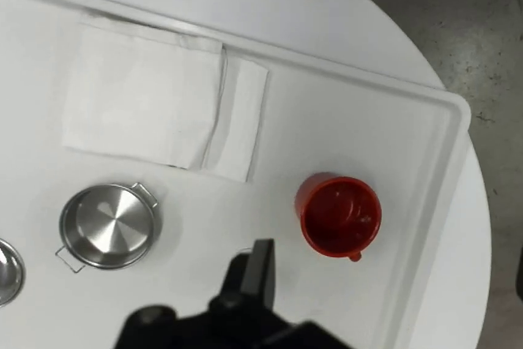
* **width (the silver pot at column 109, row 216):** 10.4 cm
